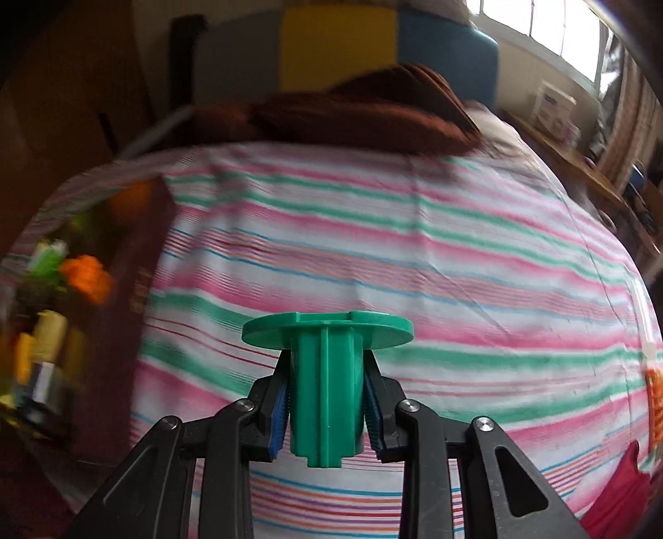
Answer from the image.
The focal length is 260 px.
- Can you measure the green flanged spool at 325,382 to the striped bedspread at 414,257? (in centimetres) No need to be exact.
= 17
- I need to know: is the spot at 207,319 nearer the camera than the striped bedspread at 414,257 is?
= yes
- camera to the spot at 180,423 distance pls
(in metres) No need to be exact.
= 0.07
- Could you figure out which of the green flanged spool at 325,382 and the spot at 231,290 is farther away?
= spot at 231,290
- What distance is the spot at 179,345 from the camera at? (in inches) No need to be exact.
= 6
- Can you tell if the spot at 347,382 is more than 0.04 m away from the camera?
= yes
